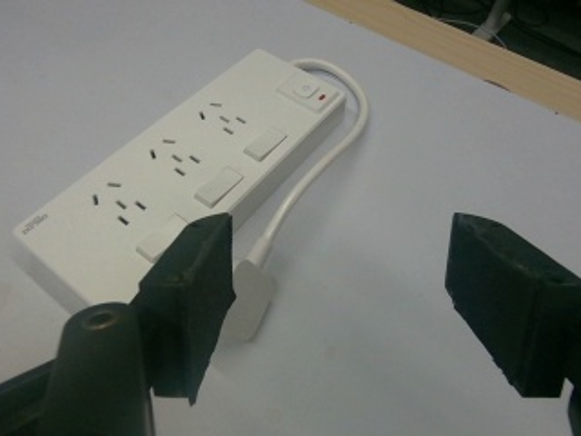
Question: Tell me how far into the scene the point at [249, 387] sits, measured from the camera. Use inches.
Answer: approx. 8.0 inches

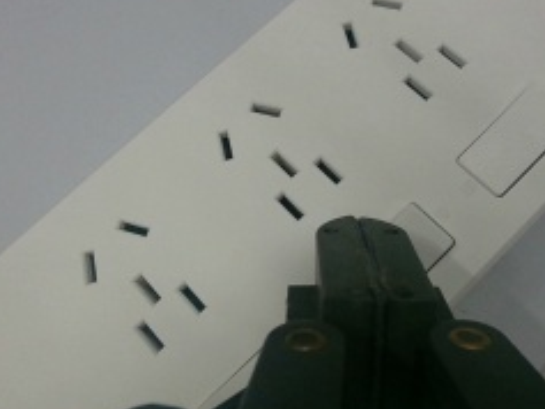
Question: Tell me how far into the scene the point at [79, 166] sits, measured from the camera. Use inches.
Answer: approx. 6.4 inches

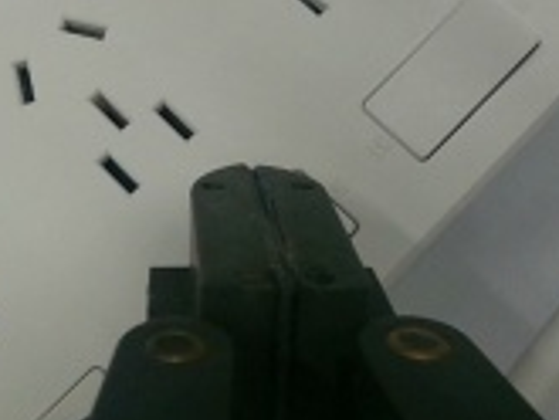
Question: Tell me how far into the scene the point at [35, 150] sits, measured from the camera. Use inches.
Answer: approx. 4.7 inches

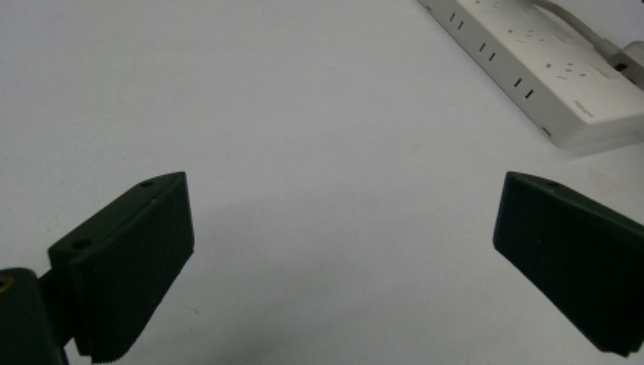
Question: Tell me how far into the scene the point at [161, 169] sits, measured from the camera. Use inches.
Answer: approx. 6.1 inches

